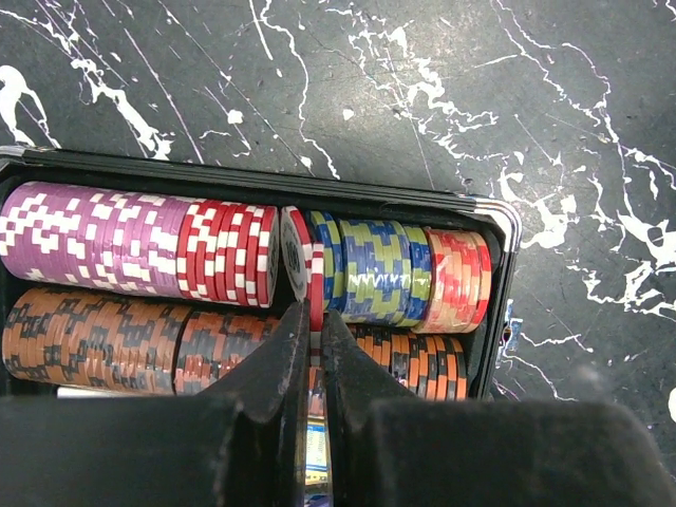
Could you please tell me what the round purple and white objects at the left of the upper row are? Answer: Poker chips
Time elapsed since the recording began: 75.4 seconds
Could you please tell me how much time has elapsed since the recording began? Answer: 75.4 seconds have elapsed since the recording began.
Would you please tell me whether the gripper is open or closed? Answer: Nearly closed, on a thin item
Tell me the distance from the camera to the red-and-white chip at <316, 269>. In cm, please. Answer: About 13.1 cm
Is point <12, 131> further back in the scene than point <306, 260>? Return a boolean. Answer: True
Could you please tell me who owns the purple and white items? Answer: I'm sorry, but the photo can't show who owns them.
